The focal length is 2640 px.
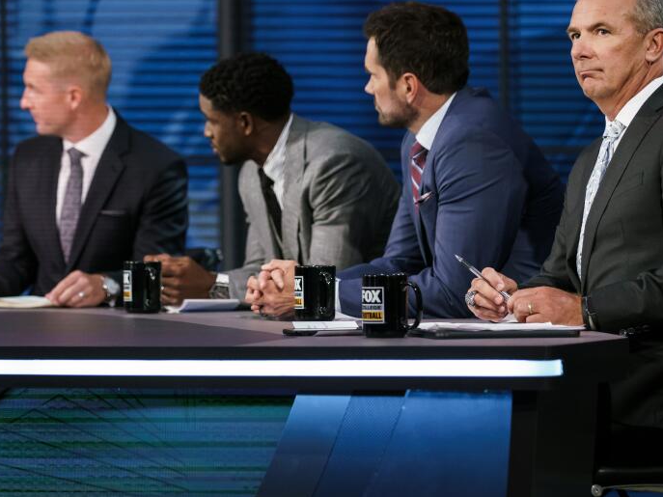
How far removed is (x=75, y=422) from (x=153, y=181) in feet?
13.3

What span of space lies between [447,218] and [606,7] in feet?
2.30

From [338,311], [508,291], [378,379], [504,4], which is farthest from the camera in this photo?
[504,4]

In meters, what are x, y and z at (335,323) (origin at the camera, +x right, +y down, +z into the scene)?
(0.01, 0.14, 4.77)

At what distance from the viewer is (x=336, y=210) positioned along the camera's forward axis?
7492 millimetres

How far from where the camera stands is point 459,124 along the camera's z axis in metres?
6.30

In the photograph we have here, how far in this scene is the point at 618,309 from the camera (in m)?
4.89

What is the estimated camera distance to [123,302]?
707 cm

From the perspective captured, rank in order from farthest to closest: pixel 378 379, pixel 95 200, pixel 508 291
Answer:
pixel 95 200 → pixel 508 291 → pixel 378 379

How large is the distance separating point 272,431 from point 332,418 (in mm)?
139

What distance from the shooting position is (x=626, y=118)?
220 inches

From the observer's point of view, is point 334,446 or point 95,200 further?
point 95,200

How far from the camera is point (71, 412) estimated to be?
14.2 feet

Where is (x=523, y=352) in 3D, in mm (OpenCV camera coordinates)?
(279, 152, 3842)

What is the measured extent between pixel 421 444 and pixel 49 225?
442cm

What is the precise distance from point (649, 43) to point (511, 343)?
1.72 meters

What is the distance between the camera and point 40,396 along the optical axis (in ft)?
14.2

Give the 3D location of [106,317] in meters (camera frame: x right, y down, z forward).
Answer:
(-0.50, 0.15, 5.86)

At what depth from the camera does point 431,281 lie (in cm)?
602

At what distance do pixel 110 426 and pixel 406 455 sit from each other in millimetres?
514

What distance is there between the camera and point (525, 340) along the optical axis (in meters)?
4.12

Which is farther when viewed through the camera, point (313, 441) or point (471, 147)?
point (471, 147)

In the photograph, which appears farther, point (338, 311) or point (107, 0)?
point (107, 0)
